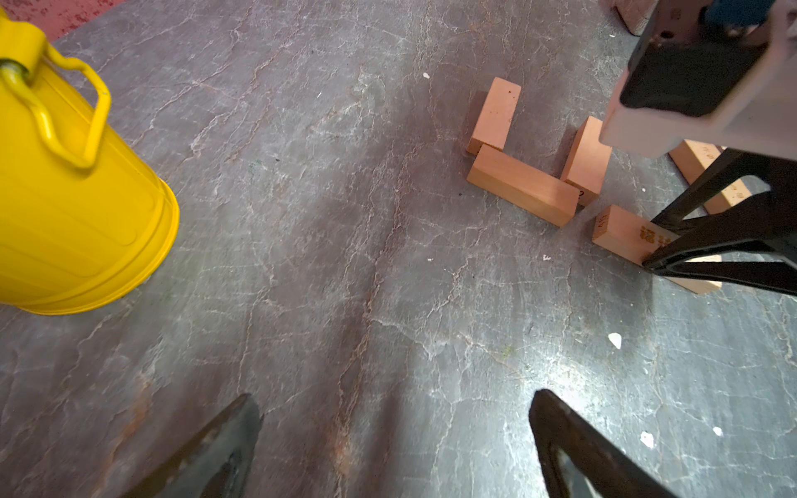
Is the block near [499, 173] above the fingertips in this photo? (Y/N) Y.
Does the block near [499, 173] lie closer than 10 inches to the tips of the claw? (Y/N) Y.
